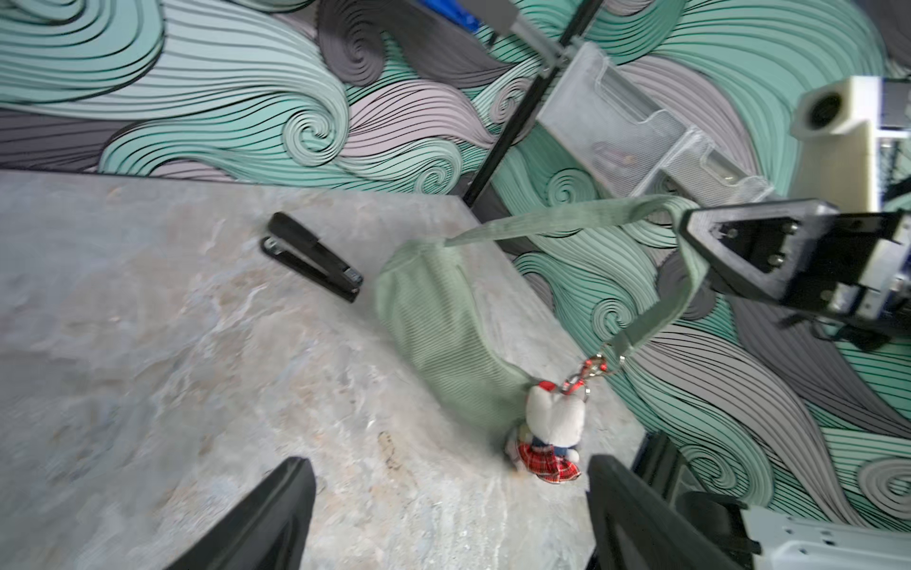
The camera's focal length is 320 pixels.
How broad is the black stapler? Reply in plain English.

About 5.6 cm.

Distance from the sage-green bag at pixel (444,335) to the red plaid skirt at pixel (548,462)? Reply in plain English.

That's roughly 18.8 cm.

